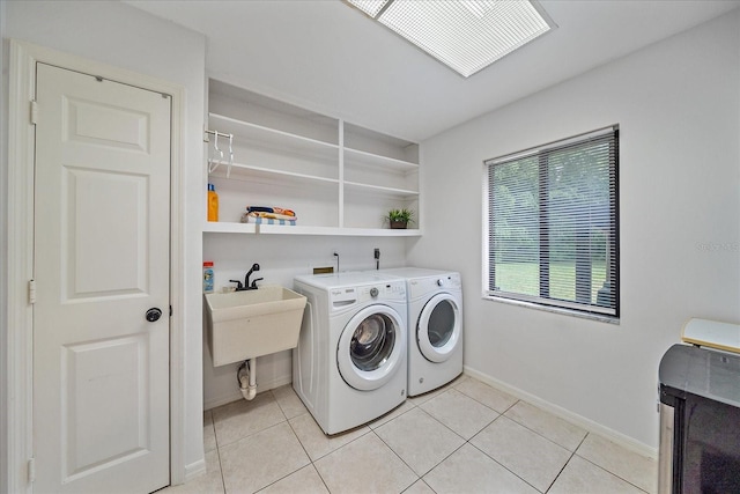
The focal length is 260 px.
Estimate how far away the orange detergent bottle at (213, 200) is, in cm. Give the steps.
Endpoints: (212, 183), (212, 221)
Physical size ≈ 26.9 cm
Size in the image = 221 − 183 = 38 px
Depth = focal length × physical size ÷ size in the image = 260 × 26.9 ÷ 38 = 184.1 cm
